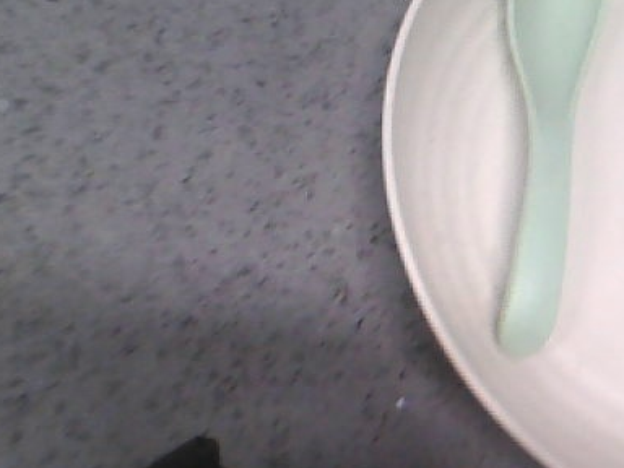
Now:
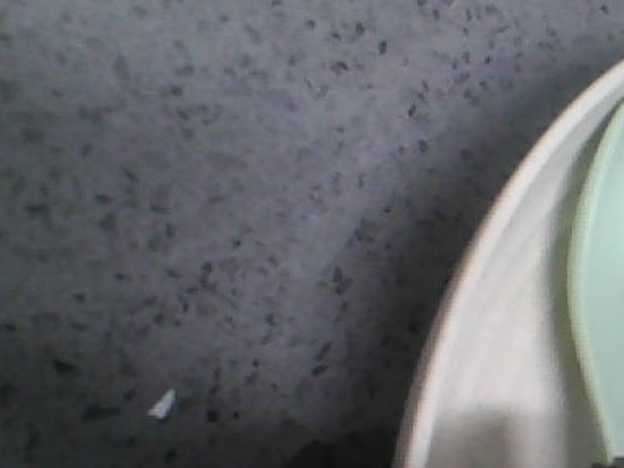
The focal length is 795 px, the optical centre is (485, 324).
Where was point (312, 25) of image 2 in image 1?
out of view
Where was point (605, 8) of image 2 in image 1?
out of view
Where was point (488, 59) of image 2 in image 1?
out of view
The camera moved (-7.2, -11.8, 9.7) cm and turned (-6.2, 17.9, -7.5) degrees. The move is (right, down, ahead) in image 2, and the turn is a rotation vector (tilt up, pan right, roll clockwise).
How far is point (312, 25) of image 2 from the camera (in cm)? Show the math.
In image 1: out of view, so can't triangulate
Depth: about 14.2 cm
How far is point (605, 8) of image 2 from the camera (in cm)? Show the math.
In image 1: out of view, so can't triangulate
Depth: about 18.3 cm
